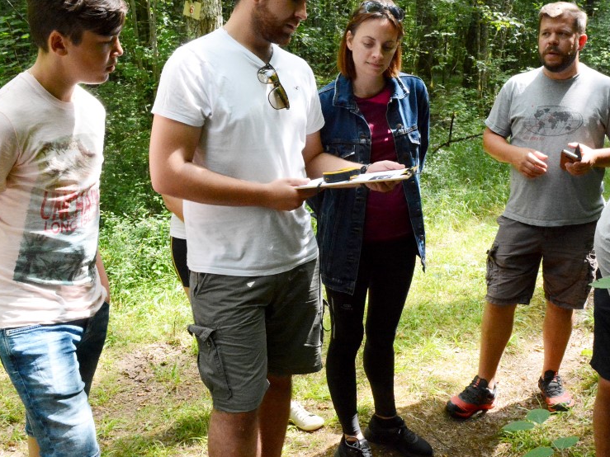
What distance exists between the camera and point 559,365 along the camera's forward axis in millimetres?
3559

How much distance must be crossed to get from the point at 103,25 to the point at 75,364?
3.45ft

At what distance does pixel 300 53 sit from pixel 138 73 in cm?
372

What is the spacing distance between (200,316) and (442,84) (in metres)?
12.2

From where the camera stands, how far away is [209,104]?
2.14 m

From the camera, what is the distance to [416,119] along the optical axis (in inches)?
120

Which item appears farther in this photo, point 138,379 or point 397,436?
point 138,379

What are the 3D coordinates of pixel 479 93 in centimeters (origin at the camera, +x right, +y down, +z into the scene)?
(324, -250, 1158)

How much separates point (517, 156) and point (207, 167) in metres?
1.79

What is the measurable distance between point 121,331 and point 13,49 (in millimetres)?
4705

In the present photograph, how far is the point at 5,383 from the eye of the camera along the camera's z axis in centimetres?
425

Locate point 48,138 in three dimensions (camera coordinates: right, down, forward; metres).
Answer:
(-0.78, -0.28, 2.02)

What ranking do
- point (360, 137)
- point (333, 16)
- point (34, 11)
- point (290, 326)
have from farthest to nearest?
1. point (333, 16)
2. point (360, 137)
3. point (290, 326)
4. point (34, 11)

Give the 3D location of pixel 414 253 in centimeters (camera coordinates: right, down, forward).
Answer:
(53, 12, 306)

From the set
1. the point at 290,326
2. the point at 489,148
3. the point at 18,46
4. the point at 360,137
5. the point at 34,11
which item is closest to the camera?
the point at 34,11

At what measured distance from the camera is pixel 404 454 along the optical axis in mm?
3281

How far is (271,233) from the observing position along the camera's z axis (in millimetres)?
2287

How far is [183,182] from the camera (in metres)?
2.10

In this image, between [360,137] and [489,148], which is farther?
[489,148]

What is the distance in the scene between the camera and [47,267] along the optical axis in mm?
2069

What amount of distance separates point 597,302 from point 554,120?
3.81ft

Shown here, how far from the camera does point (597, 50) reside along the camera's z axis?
14290 millimetres

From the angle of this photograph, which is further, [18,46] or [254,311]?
[18,46]
